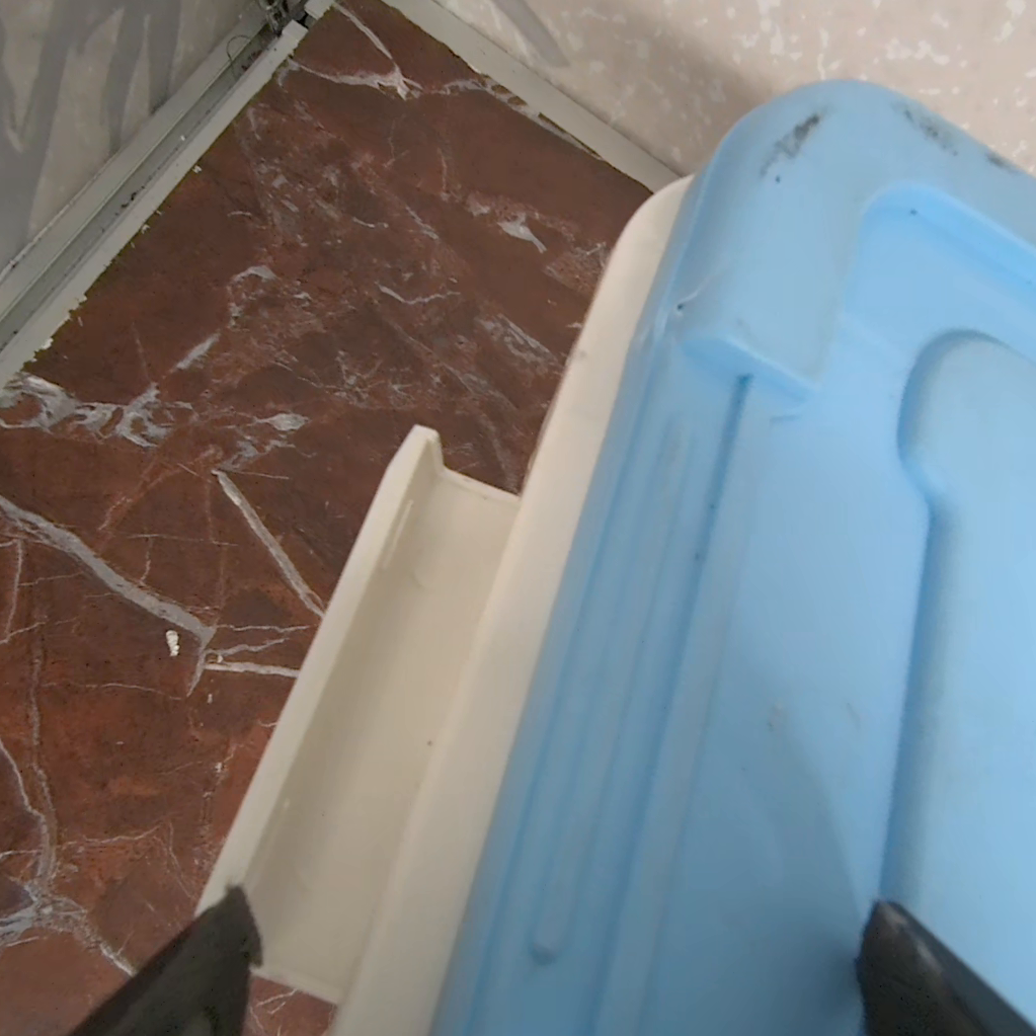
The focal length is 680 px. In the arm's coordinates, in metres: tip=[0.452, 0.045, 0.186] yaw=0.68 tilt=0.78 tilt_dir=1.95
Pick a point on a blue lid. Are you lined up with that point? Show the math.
Blue lid: pixel (1018, 573)
Going straight down, the gripper lands at: (546, 951)
Offset right in the image ≈ 0.087 m
Offset up in the image ≈ 0.053 m
Image right, in the arm's axes = (cos(yaw), sin(yaw)) = (cos(0.68), sin(0.68)) = (0.778, 0.629)
Image up, in the arm's axes = (-sin(yaw), cos(yaw)) = (-0.629, 0.778)
Move = offset right × image right + offset up × image up = 0.087 × (0.778, 0.629) + 0.053 × (-0.629, 0.778) = (0.034, 0.096) m
Target = tip + move = (0.452, 0.045) + (0.034, 0.096) = (0.486, 0.141) m
Distance to move = √(0.034² + 0.096²) = 0.102 m
Lined up (within 0.02 m)? 0.102 ≥ 0.02, so no
